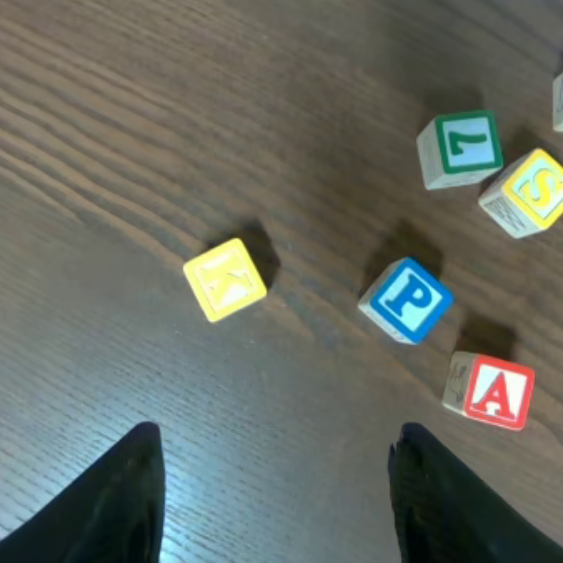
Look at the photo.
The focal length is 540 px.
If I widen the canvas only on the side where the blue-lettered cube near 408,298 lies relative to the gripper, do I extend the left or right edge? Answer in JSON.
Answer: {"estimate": "right"}
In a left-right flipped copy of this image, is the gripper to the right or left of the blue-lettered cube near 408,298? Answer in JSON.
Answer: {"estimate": "right"}
